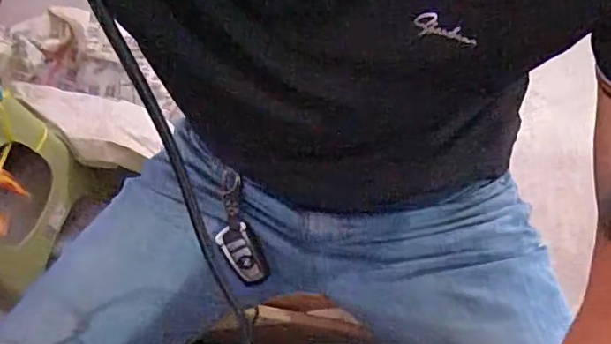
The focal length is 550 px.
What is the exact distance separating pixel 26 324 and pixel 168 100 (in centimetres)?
73.8

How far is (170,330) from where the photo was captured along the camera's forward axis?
23.67 inches

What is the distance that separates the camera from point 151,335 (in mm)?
593

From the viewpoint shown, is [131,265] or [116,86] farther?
[116,86]

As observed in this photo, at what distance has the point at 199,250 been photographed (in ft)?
1.979

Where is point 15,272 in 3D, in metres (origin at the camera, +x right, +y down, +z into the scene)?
(-0.518, 0.179, 0.984)

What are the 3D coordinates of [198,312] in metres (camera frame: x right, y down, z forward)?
(-0.119, 0.156, 0.609)

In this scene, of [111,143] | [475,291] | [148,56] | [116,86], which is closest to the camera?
[148,56]

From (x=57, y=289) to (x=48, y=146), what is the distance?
20.61 inches

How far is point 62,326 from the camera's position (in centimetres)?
55.4

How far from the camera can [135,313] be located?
1.921 ft

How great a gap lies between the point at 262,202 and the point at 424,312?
0.197 m

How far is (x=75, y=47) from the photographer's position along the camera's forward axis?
1397 mm

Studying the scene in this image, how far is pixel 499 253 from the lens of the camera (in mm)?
552

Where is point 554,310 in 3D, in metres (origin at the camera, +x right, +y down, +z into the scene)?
(0.246, 0.137, 0.545)

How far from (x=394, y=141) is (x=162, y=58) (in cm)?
22.0

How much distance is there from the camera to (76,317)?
1.836ft

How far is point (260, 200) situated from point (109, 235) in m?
0.181

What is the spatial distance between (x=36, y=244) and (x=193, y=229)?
56.6 centimetres

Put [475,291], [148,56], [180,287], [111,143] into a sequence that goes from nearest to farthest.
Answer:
[148,56], [475,291], [180,287], [111,143]

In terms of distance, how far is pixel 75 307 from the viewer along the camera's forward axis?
565 millimetres

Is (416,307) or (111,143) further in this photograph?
(111,143)

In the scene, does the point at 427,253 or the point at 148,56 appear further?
the point at 427,253
